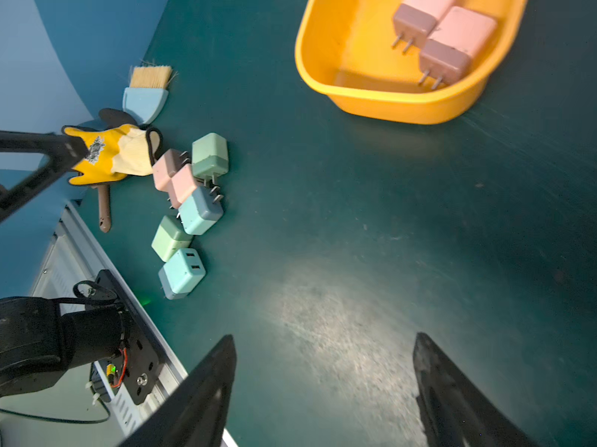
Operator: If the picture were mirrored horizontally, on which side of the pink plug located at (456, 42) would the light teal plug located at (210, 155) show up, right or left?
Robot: Right.
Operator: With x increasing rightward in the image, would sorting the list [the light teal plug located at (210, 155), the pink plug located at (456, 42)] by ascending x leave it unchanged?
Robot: Yes.
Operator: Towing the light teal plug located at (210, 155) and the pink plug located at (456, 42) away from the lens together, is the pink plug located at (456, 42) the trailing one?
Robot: Yes.
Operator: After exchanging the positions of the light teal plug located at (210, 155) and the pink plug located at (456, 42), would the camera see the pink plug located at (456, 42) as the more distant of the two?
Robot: Yes.
